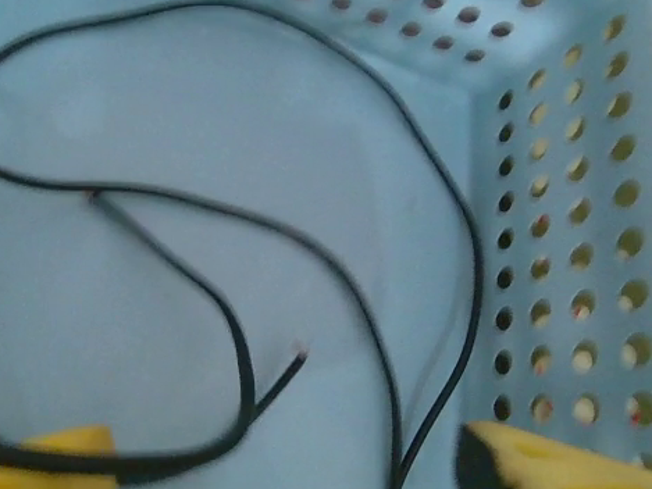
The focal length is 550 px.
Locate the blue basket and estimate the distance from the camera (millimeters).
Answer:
(560, 193), 185 millimeters

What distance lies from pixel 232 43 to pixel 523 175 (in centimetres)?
11.7

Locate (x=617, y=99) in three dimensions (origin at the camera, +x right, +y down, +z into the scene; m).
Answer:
(0.089, -0.045, 0.176)

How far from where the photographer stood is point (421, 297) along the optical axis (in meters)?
0.20

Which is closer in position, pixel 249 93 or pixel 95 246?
pixel 95 246

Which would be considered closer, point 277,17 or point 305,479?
point 305,479

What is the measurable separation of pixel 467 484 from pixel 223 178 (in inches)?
4.96

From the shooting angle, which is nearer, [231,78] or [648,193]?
[648,193]

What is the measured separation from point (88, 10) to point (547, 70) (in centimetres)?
16.5

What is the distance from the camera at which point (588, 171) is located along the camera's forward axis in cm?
17.8

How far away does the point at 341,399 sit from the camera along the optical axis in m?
0.18

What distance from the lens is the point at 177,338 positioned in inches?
6.49

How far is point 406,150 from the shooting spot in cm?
22.1

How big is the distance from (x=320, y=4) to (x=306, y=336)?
0.12 metres

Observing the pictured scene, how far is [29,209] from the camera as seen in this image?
15.7 cm

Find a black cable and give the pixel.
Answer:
(248,374)

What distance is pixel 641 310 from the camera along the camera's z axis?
149 mm

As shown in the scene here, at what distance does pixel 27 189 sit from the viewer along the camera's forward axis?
158mm

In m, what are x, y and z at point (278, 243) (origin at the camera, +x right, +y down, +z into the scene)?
(-0.016, 0.000, 0.187)
